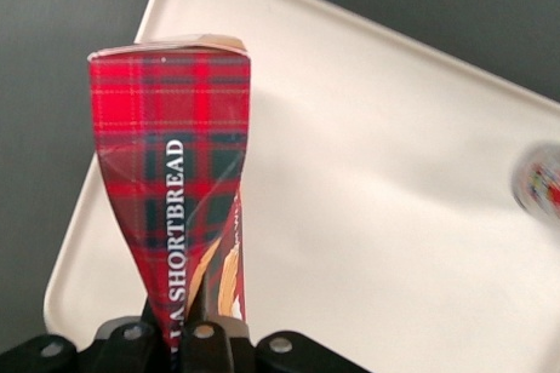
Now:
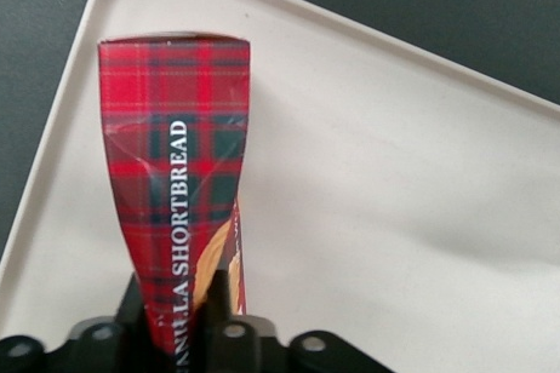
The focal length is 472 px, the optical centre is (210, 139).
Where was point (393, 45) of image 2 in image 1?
[381, 33]
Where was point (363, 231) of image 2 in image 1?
[353, 177]
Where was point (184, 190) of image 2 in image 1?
moved
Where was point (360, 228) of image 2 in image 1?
[351, 175]
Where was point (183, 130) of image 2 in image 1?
moved
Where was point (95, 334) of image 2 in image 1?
on the gripper
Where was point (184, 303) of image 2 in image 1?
moved
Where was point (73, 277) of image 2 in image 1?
hidden
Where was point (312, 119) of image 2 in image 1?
[316, 89]
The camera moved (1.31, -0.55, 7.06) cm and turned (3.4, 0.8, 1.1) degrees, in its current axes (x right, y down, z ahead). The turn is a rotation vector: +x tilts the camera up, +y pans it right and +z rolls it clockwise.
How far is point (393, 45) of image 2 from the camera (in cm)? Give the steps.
In image 1: (381, 33)
Lens distortion: small
With the camera's turn undone = (381, 33) rotated by (-3.4, -0.8, -1.1) degrees = (370, 59)
Shift in x = 370 - 393 = -23 px
Pixels from centre = 370 - 210 = 160 px
Depth = (focal length · move right - pixels from centre · move ahead) / shift = (472 · 1.31 - 160 · 7.06) / (-23) = (618.32 - 1129.6) / (-23) = -511.28 / (-23) = 22.2 cm
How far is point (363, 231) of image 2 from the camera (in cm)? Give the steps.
In image 1: (353, 177)
Lens distortion: small
With the camera's turn undone = (353, 177) rotated by (-3.4, -0.8, -1.1) degrees = (348, 202)
Shift in y = 202 - 231 = -29 px
Pixels from centre = 202 - 139 = 63 px
Depth = (focal length · move down - pixels from centre · move ahead) / shift = (472 · (-0.55) - 63 · 7.06) / (-29) = (-259.6 - 444.78) / (-29) = -704.38 / (-29) = 24.3 cm
